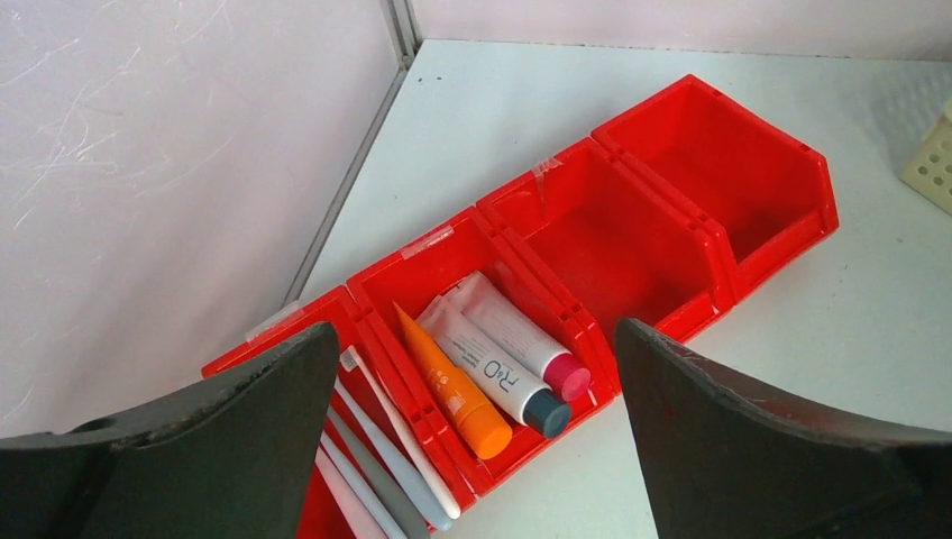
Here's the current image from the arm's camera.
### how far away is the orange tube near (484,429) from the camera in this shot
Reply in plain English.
The camera is separated from the orange tube near (484,429) by 12.2 inches.

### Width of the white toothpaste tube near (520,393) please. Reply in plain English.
The estimated width of the white toothpaste tube near (520,393) is 1.2 inches.

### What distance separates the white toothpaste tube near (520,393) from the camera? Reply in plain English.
From the lens, the white toothpaste tube near (520,393) is about 12.5 inches away.

